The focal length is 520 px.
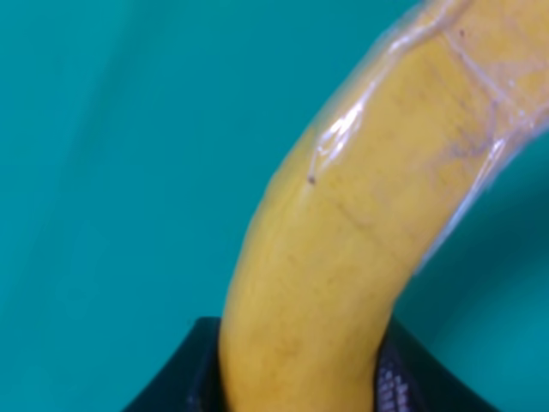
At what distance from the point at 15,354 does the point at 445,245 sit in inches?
7.38

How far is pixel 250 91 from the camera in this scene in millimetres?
226

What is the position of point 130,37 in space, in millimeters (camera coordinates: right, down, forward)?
(-61, -71, 222)

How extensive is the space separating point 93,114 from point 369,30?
0.124 metres

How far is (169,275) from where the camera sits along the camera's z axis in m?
0.221

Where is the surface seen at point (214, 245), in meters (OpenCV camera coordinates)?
(-0.027, 0.016, 0.223)

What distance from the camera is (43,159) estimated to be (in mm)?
217

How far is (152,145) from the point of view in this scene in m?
0.222

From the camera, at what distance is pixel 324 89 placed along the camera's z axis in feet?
0.754

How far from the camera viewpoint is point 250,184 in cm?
22.5

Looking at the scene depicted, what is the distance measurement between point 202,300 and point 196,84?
0.303 ft

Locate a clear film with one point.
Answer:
[343, 132]

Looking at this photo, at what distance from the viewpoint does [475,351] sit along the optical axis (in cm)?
23.6

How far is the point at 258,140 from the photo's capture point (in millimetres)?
226

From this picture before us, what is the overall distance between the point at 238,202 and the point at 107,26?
0.092 metres
